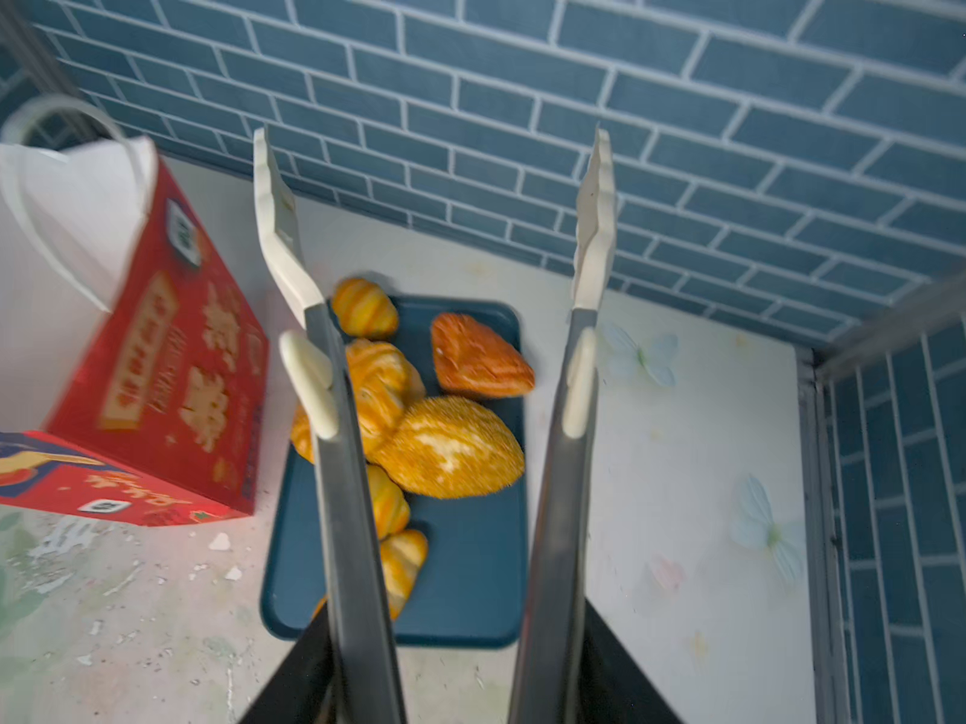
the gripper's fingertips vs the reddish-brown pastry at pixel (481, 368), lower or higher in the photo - Lower.
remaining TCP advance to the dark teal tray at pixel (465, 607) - 21.7cm.
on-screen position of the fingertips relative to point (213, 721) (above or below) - Above.
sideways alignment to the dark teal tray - Right: 2.0cm.
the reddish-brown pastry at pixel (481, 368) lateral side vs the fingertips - Right.
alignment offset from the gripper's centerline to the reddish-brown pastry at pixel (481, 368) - Right: 4.4cm, down: 11.8cm.
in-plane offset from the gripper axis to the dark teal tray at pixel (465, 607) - Right: 2.0cm, down: 29.9cm.
